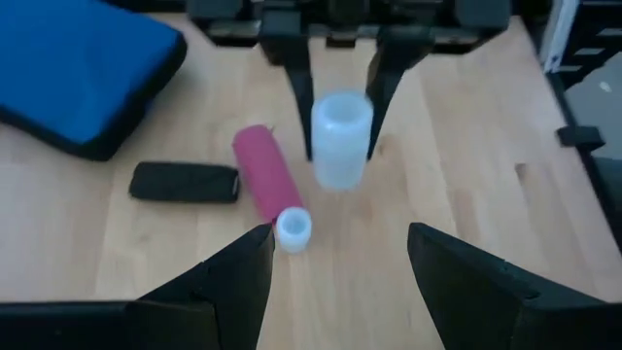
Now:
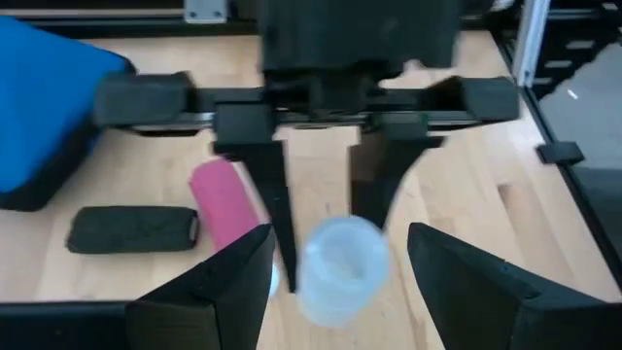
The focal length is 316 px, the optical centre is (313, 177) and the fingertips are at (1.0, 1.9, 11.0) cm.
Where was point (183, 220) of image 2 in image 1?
[227, 176]
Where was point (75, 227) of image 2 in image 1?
[134, 178]
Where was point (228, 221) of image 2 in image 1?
[265, 181]
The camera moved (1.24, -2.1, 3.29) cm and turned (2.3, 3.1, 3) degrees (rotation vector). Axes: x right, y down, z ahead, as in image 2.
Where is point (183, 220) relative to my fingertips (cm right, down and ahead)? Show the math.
Match in image 1: (227, 176)
Lens distortion: small
With the camera's turn undone = (227, 176) rotated by (-2.3, -3.1, -3) degrees = (209, 194)
Shift in x = 209 − 183 = 26 px
Pixels from centre = 209 − 313 = -104 px
Depth = (focal length × move right − pixels from centre × move ahead) / shift = (316 × 1.24 − (-104) × 3.29) / 26 = (391.84 − (-342.16)) / 26 = 734 / 26 = 28.2 cm
Right of the camera = (x − centre x) × depth / focal length = (183 − 313) × 28.2 / 316 = -11.6 cm
Down from the camera = (y − centre y) × depth / focal length = (220 − 177) × 28.2 / 316 = 3.8 cm
From the fingertips = (right, down, depth) − fingertips = (-11.6, 3.8, 28.2) − (1.0, 1.9, 11.0) = (-12.6, 1.9, 17.2) cm
Is that point where the fingertips would close? no
